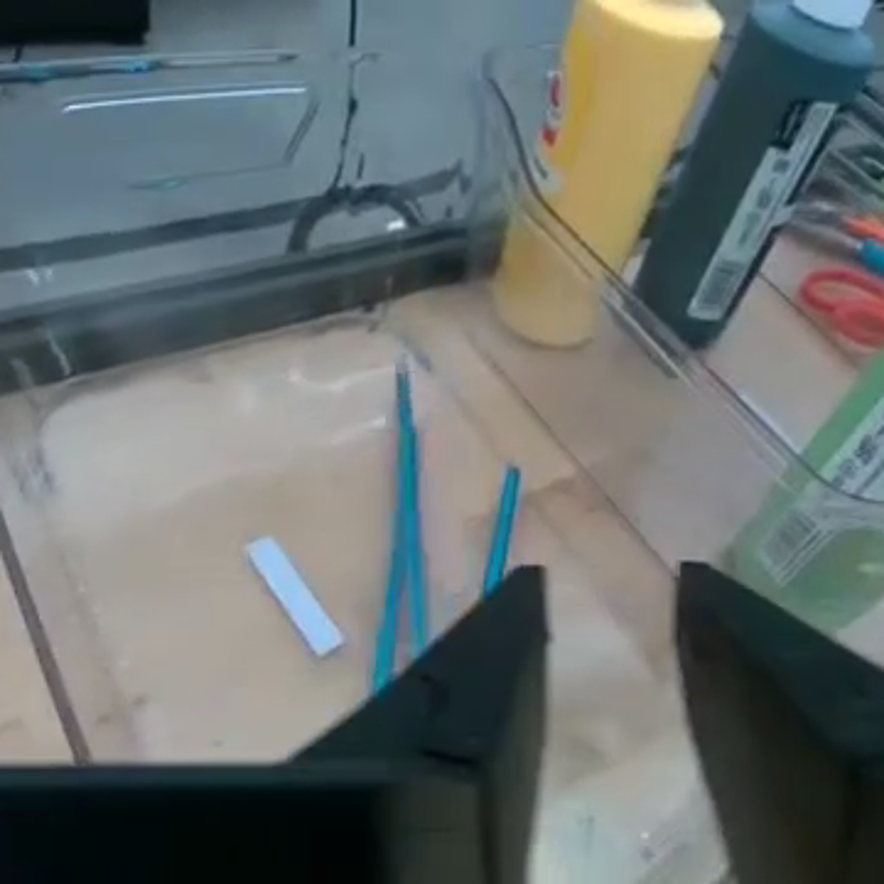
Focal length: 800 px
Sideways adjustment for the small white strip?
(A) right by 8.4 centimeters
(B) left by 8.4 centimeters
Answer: B
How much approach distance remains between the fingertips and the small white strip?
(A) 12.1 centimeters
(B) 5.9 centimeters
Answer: A
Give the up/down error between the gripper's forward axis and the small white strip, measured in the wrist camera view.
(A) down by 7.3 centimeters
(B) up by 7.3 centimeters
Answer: A
